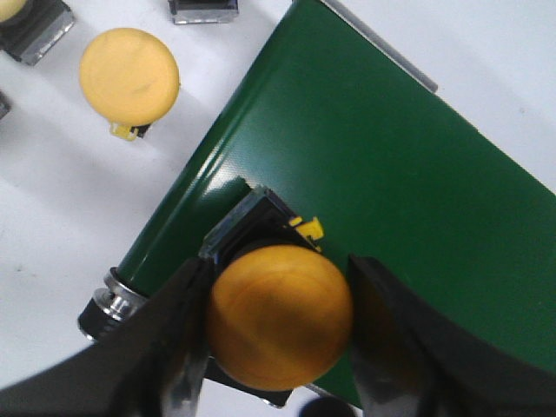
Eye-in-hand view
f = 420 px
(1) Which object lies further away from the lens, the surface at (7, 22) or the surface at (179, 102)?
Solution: The surface at (179, 102)
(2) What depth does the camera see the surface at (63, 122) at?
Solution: 9.1 in
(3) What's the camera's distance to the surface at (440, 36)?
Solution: 11.3 in
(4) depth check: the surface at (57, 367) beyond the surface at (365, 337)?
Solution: No
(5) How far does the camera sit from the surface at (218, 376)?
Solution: 8.1 in
